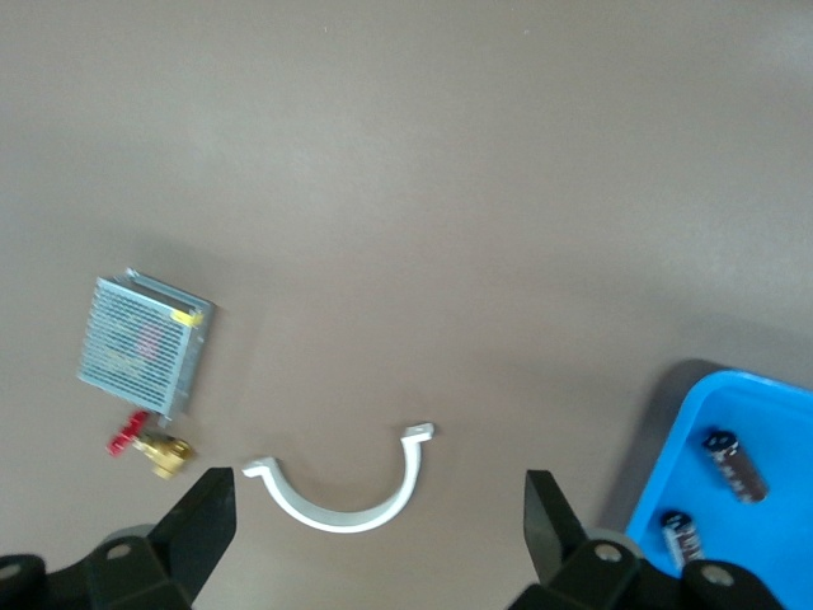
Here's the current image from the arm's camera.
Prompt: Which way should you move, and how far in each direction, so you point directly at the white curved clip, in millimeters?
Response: 79 mm left, 187 mm down.

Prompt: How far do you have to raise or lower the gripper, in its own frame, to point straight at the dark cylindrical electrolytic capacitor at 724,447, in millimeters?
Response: 83 mm down.

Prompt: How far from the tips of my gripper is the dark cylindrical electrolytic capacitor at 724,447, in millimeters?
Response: 398 mm.

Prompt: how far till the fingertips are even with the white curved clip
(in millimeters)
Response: 332 mm.

